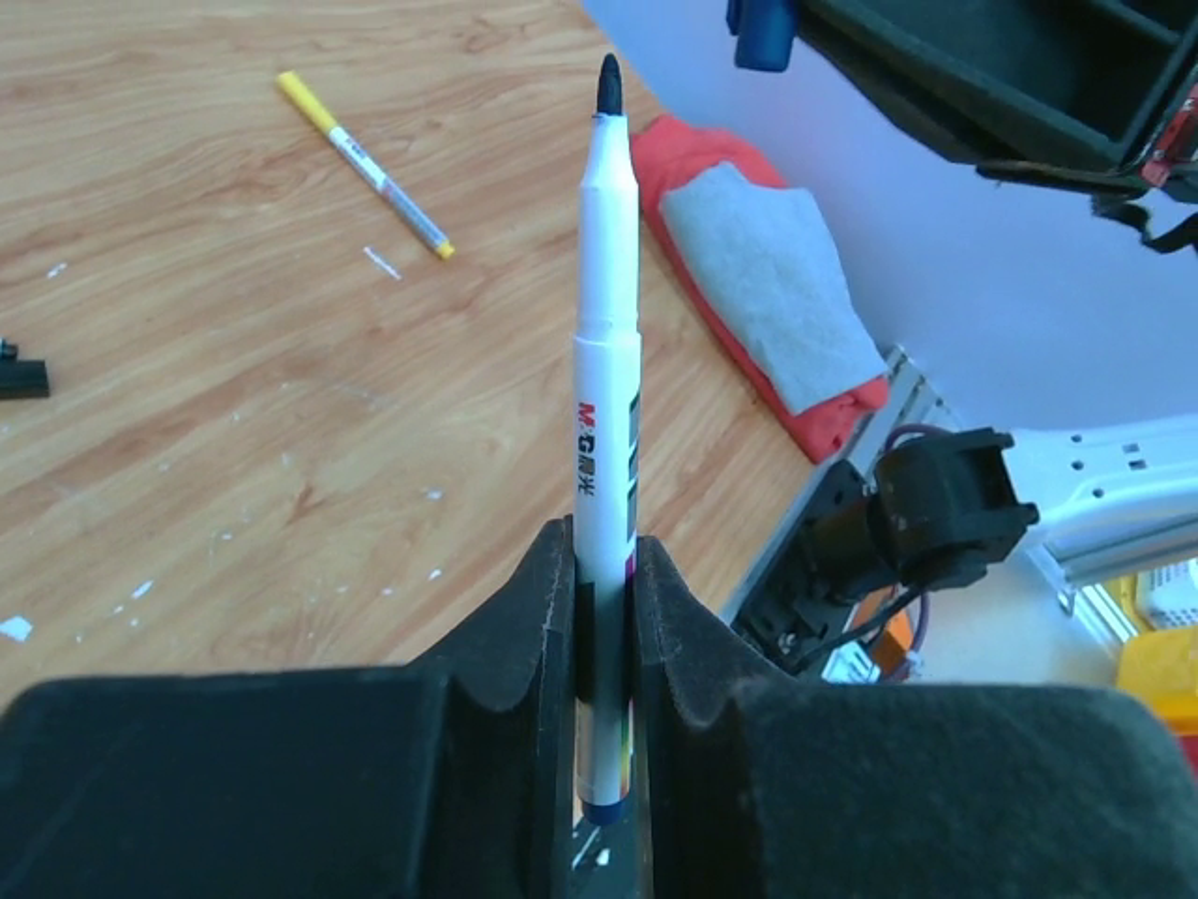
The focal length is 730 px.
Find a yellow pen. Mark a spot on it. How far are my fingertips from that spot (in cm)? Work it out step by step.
Where the fingertips would meet: at (606, 547), depth ~ 14.9 cm
Yellow pen: at (296, 92), depth ~ 42.9 cm
Ahead = object depth - fingertip depth = 42.9 - 14.9 = 28.0 cm
Right of the fingertips ~ -18.5 cm
Down from the fingertips ~ -23.4 cm
Distance = sqrt(ahead**2 + right**2 + down**2) = sqrt(28.0**2 + (-18.5)**2 + (-23.4)**2) = 40.9 cm
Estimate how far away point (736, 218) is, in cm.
58.0
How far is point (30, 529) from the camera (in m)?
0.28
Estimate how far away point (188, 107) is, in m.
0.39
